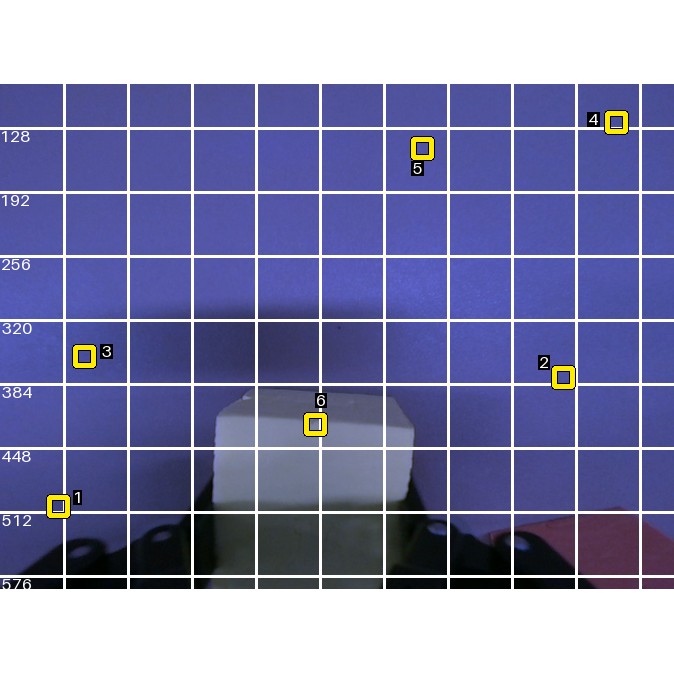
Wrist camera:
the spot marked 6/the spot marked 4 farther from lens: spot marked 4
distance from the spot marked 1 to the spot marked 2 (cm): 23.7
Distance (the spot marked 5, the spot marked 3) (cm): 17.8
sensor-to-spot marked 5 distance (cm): 18.0
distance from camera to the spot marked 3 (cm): 18.5
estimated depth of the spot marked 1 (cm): 18.6
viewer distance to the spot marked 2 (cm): 18.0
